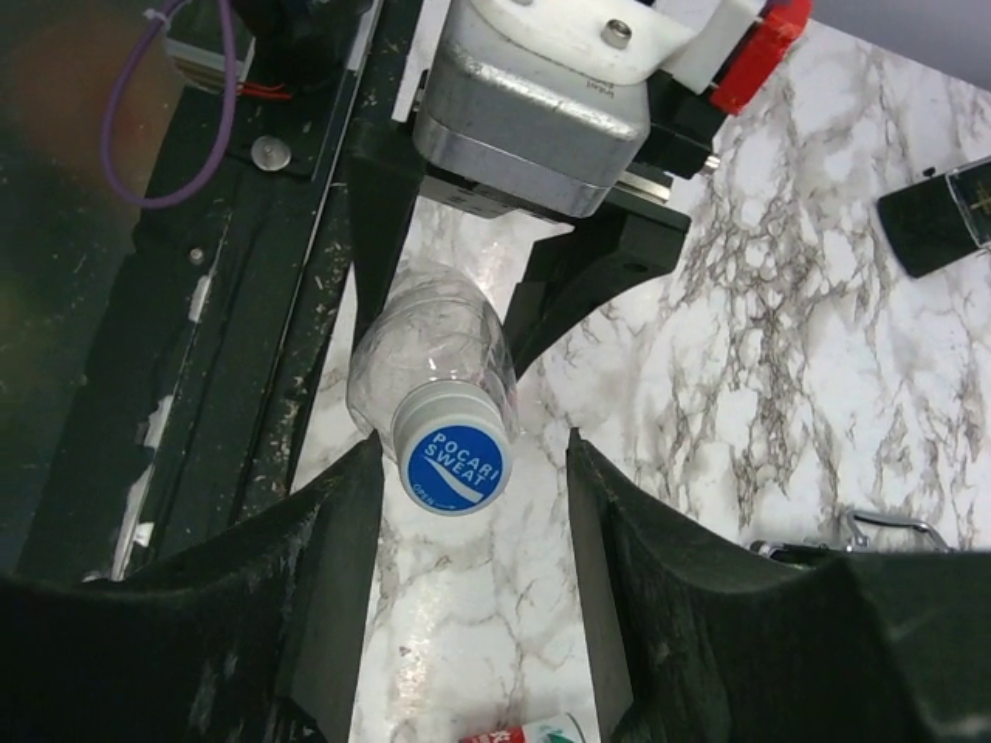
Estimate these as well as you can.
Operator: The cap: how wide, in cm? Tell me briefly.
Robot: The cap is roughly 2.8 centimeters across.
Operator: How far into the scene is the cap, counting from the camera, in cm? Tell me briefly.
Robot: From the viewpoint of this photo, the cap is 15.3 centimeters away.
